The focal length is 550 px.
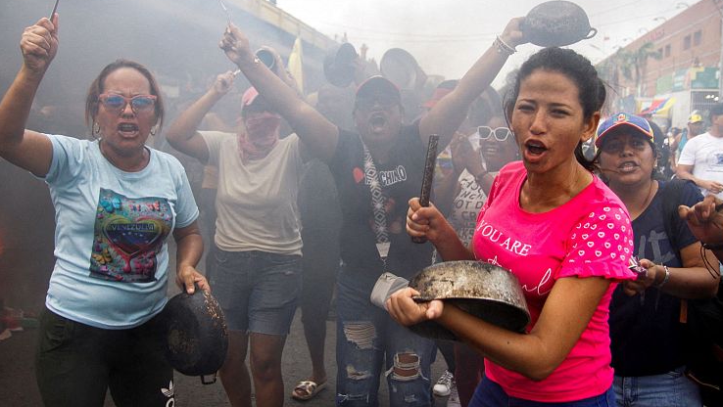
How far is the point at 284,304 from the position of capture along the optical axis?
11.2 feet

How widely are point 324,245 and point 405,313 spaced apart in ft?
10.4

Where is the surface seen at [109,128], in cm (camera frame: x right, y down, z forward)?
(-113, -34, 241)

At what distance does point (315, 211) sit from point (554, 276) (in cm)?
319

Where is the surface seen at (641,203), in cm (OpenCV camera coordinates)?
(123, 0, 246)

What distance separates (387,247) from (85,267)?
1501 mm

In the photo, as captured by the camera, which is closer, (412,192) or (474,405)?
(474,405)

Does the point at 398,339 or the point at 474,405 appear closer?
the point at 474,405

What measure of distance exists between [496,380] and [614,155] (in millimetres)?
1222

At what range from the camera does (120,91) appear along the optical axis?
2456 mm

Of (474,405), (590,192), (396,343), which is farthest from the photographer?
(396,343)

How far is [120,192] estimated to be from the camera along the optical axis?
2374 mm

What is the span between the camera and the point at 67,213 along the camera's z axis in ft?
7.54

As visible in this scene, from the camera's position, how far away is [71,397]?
2.19 metres

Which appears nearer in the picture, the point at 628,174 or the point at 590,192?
the point at 590,192

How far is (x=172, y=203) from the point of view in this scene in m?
2.57

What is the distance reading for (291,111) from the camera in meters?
3.02

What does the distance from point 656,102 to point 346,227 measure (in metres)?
33.8

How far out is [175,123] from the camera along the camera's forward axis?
11.7ft

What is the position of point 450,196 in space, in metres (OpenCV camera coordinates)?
(0.65, -0.06, 4.07)

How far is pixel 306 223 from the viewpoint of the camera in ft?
15.5

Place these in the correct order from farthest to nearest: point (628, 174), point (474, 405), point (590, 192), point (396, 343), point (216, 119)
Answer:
point (216, 119), point (396, 343), point (628, 174), point (474, 405), point (590, 192)

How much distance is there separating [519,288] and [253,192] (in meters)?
2.31
